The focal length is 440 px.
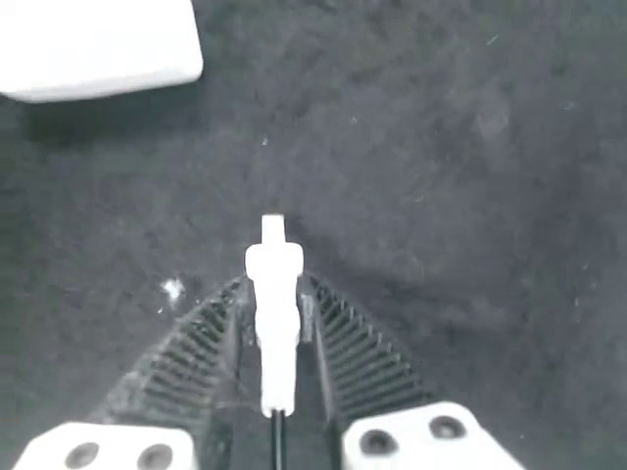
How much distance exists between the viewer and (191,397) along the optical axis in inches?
3.09

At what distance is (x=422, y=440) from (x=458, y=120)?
0.093 m

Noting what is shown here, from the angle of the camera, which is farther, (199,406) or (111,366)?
(111,366)

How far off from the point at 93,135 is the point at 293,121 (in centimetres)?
5.4

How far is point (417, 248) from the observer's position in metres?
0.135

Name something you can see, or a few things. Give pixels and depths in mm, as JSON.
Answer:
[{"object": "black desk", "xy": [470, 147], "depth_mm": 134}]

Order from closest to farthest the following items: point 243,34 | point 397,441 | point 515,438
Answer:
point 397,441, point 243,34, point 515,438

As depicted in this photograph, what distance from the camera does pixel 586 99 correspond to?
13.7 cm

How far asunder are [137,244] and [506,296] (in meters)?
0.112

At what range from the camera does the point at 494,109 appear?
0.134m

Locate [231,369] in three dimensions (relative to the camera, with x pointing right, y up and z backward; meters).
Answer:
(-0.015, -0.028, -0.088)

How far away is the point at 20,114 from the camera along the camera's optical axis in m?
0.118

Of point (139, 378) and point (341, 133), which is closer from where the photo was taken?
point (139, 378)

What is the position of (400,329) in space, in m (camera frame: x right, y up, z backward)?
(0.028, -0.031, -0.136)

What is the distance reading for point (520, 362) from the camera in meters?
0.142

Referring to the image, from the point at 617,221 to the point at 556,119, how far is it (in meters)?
0.039

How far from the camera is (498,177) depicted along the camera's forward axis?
0.136m

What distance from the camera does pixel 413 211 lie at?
0.438ft
